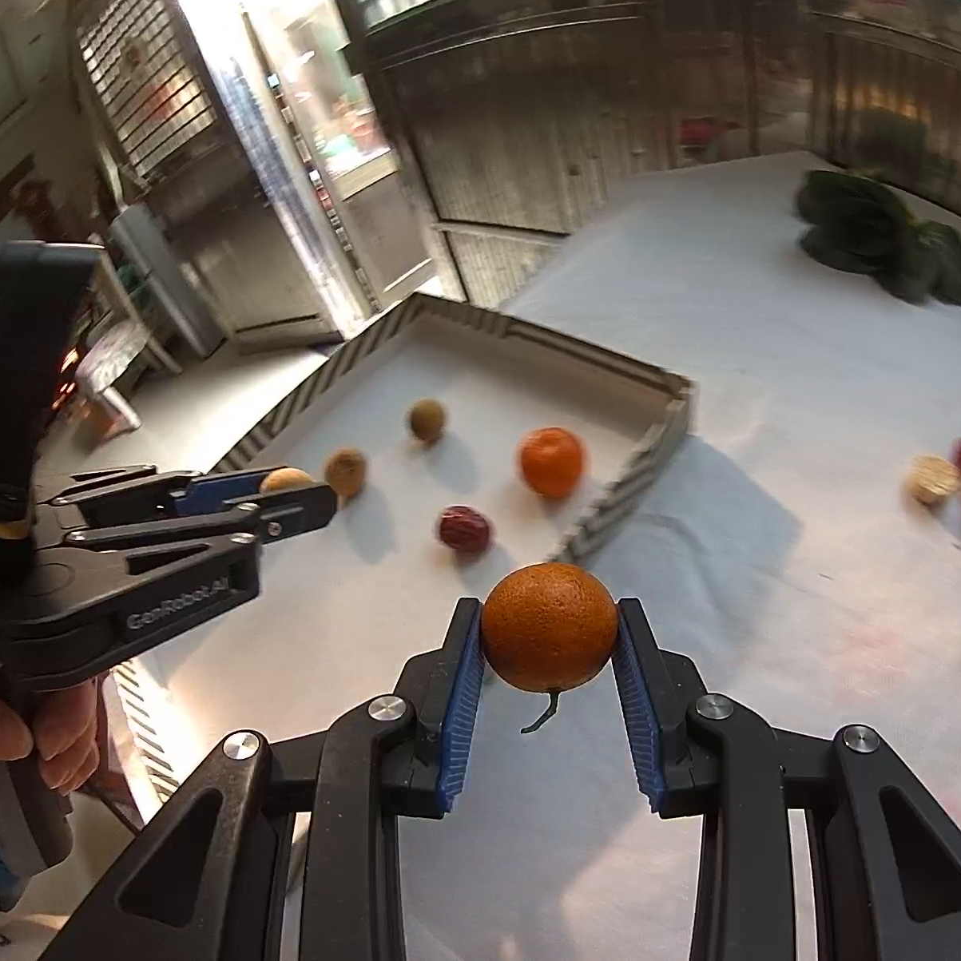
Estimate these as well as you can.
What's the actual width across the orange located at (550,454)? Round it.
3 centimetres
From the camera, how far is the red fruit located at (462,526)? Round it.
23 centimetres
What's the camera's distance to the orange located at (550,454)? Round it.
23 centimetres
